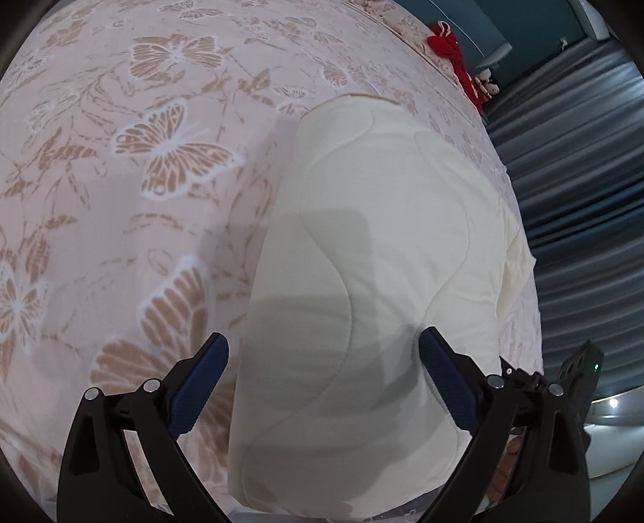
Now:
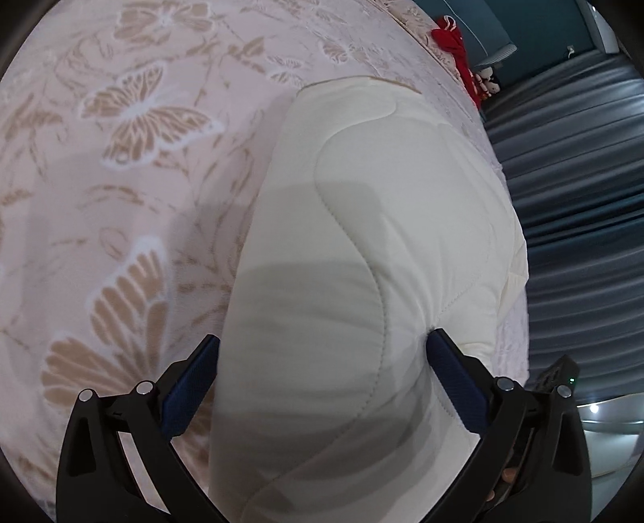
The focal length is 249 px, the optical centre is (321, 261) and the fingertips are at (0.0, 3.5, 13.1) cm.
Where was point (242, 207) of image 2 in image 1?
[265, 229]
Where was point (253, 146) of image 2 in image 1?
[270, 175]
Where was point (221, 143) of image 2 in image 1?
[243, 175]
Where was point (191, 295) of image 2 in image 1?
[227, 302]
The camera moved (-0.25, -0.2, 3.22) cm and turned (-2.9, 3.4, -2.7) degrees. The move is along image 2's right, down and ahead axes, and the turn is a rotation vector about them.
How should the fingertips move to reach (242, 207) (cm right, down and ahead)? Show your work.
Same point in image 1: (265, 229)
Lens distortion: small
With the camera's turn undone = (265, 229) rotated by (2.9, -3.4, 2.7) degrees = (251, 212)
Parallax in x = 251 - 242 = 9 px, too small to triangulate
Depth by eye ≈ 14.6 cm
Right of the camera ≈ -4.9 cm
Down from the camera ≈ -3.3 cm
Offset = (right, down, depth) - fingertips = (-4.9, -3.3, 14.6) - (0.0, 3.5, 13.1) = (-4.9, -6.8, 1.5) cm
Between the fingers? no
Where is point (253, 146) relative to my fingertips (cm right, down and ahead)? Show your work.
Same point in image 1: (270, 175)
Lens distortion: too large to triangulate
Depth by eye ≈ 15.9 cm
Right of the camera ≈ -4.9 cm
Down from the camera ≈ -8.2 cm
Offset = (right, down, depth) - fingertips = (-4.9, -8.2, 15.9) - (0.0, 3.5, 13.1) = (-4.9, -11.7, 2.8) cm
Between the fingers? no
